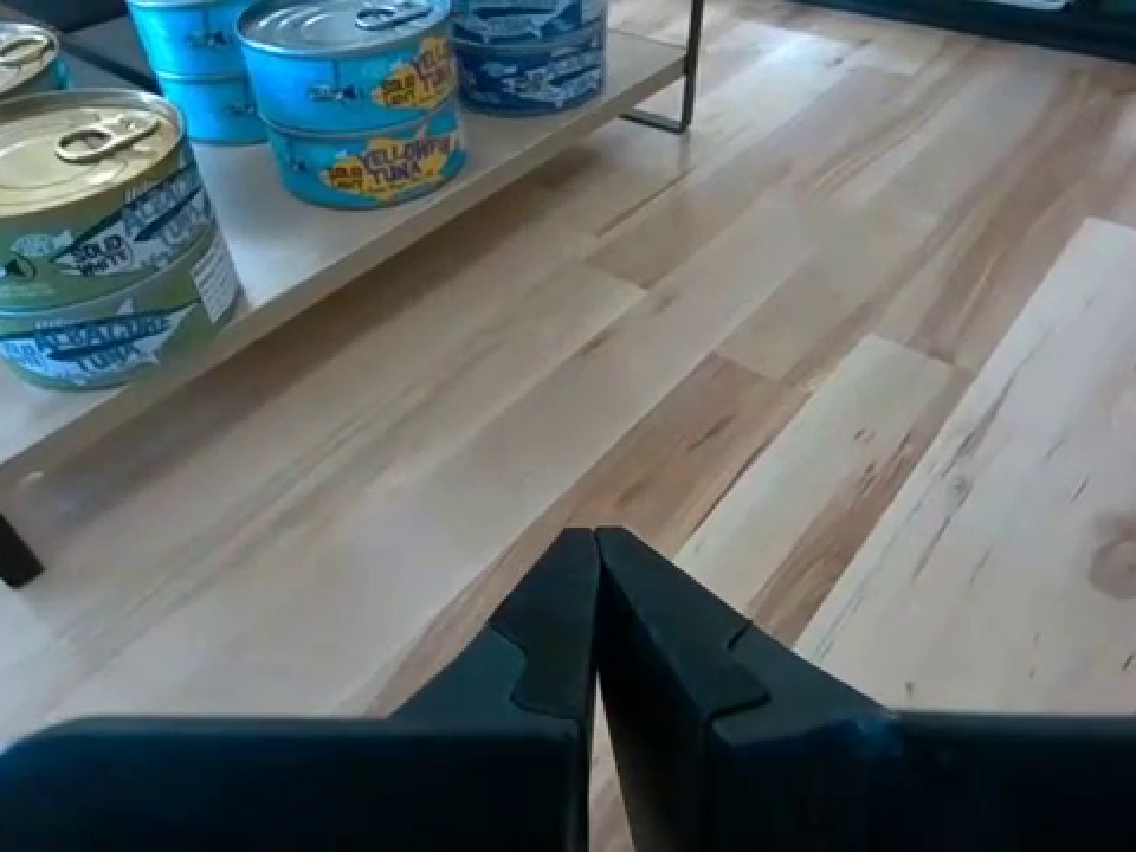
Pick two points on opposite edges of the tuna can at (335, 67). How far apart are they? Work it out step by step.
Physical size ≈ 7.8 cm
Endpoints: (247, 67), (453, 67)
Apparent size = 453 - 247 = 206 px
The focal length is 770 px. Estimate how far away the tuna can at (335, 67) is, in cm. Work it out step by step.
Distance = focal length × physical size / apparent size = 770 × 7.8 / 206 = 29.2 cm
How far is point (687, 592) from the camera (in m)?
0.08
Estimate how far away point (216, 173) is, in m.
0.35
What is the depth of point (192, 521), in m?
0.27
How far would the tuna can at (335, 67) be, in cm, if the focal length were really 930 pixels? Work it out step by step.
Distance = focal length × physical size / apparent size = 930 × 7.8 / 206 = 35.2 cm
